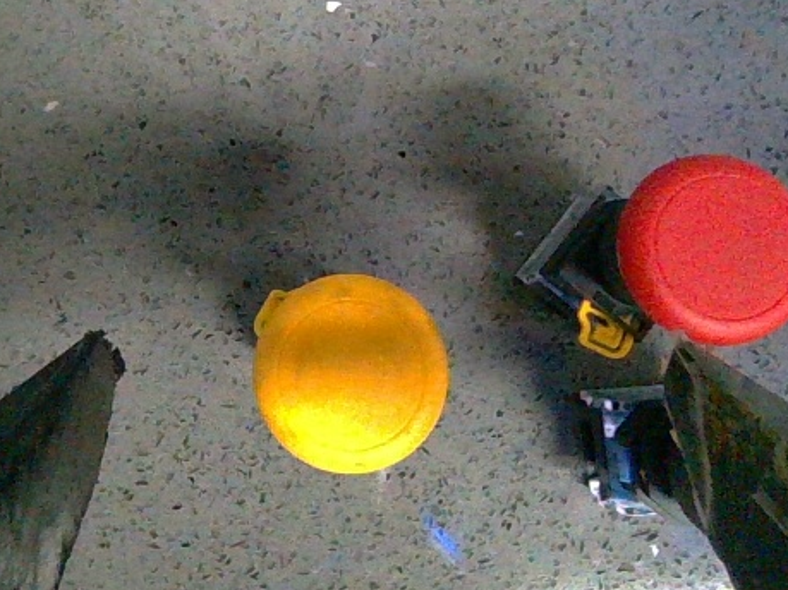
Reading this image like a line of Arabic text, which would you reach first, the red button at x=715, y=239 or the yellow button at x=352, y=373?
the red button
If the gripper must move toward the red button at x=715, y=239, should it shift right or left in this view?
right
